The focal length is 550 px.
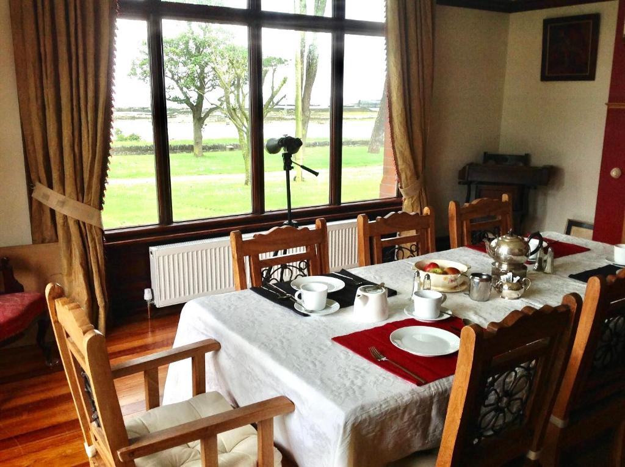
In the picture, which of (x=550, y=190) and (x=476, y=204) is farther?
(x=550, y=190)

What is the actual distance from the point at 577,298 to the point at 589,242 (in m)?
1.66

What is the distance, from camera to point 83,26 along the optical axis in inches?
121

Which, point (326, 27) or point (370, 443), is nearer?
point (370, 443)

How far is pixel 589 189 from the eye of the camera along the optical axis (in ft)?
14.9

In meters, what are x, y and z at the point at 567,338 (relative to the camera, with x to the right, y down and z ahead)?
(0.66, 0.27, 1.42)

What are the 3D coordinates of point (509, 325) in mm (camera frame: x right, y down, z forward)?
(449, 209, 1253)

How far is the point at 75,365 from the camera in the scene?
1524 millimetres

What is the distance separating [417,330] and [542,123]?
375 centimetres

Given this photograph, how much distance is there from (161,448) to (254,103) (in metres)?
2.88

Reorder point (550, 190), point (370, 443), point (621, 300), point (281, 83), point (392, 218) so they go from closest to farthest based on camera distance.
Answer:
1. point (370, 443)
2. point (621, 300)
3. point (392, 218)
4. point (281, 83)
5. point (550, 190)

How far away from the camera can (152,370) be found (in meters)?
1.75

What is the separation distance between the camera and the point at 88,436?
1593 mm

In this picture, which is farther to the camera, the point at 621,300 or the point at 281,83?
the point at 281,83

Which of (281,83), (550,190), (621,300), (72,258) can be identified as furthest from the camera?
(550,190)

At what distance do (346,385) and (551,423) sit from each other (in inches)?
26.7

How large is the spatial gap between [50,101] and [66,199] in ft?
1.82

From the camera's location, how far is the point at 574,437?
1697 mm

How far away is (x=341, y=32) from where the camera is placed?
4.14 metres

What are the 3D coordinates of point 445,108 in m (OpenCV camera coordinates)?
(1.15, -1.08, 4.76)

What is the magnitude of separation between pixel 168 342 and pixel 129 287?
0.57m

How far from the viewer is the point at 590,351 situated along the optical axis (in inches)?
60.6

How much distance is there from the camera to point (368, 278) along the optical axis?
2291 mm
